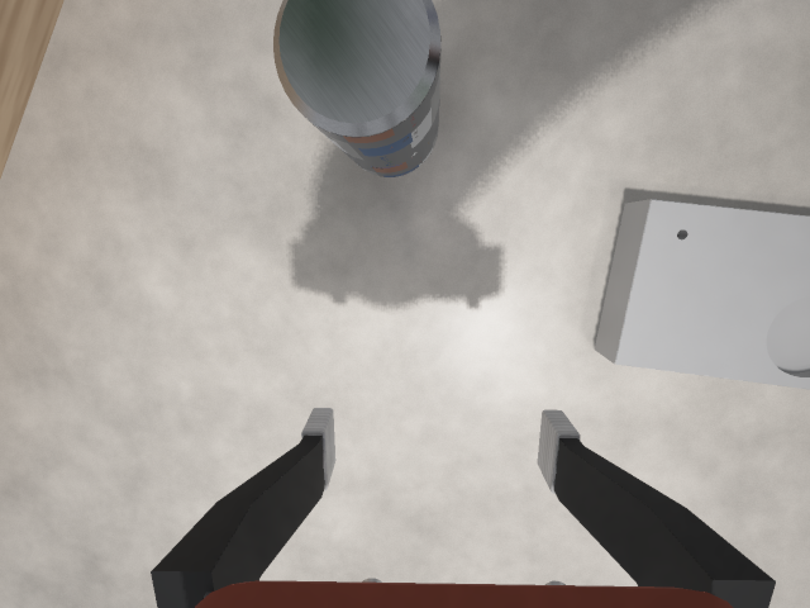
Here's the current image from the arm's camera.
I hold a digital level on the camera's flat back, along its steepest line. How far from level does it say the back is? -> approximately 11 degrees
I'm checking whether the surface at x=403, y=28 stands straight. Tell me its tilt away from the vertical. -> approximately 90 degrees
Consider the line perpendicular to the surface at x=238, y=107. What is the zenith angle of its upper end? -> approximately 0 degrees
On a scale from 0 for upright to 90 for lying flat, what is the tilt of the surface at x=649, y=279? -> approximately 90 degrees
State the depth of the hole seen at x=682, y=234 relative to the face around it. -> approximately 0.3in
